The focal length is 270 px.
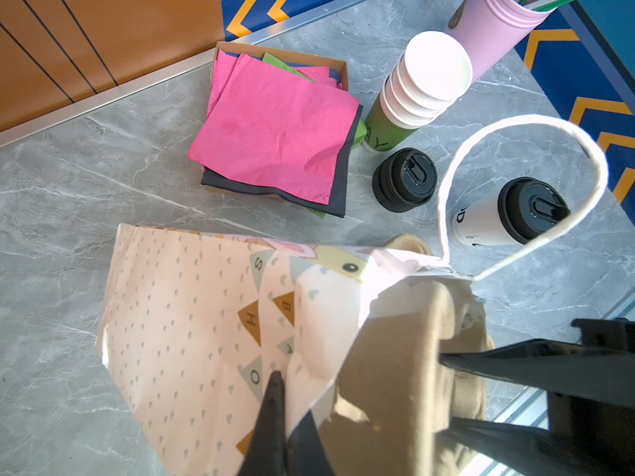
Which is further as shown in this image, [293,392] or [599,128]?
[599,128]

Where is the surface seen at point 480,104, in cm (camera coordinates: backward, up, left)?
(-56.4, 24.7, -31.5)

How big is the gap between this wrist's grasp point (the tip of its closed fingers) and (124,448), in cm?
39.2

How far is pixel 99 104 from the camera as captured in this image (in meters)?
0.38

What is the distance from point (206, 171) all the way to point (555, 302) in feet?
2.05

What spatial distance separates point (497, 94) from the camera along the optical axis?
0.58m

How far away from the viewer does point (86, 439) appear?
314 mm

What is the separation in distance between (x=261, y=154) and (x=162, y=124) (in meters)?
0.17

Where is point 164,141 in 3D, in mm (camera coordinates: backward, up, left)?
(-395, 143, 244)

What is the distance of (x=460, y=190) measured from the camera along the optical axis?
1.702 feet

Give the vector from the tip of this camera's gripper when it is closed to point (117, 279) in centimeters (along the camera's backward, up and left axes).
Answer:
(-14.2, 1.2, 18.0)

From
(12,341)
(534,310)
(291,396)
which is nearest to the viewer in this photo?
(291,396)

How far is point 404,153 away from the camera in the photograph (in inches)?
17.22

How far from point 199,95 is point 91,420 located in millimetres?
470

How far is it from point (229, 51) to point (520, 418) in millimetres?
717

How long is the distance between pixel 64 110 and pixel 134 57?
0.14 m

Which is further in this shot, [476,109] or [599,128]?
[599,128]

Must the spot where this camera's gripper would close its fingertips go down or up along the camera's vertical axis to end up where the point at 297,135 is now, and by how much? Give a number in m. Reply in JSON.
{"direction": "up", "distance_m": 0.195}

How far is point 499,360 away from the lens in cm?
15.9

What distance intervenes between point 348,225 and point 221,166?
0.22 metres

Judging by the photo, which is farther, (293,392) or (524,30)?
(524,30)

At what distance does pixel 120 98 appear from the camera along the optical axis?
1.281 ft

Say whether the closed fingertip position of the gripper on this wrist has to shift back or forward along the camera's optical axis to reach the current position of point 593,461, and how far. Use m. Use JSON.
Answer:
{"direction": "forward", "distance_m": 0.072}

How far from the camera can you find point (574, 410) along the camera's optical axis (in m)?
0.18

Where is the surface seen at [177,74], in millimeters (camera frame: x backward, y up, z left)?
(-421, 259, 237)

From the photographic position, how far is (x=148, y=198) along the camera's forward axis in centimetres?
37.6

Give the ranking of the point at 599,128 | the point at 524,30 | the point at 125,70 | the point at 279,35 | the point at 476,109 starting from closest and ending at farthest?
the point at 125,70
the point at 524,30
the point at 279,35
the point at 476,109
the point at 599,128
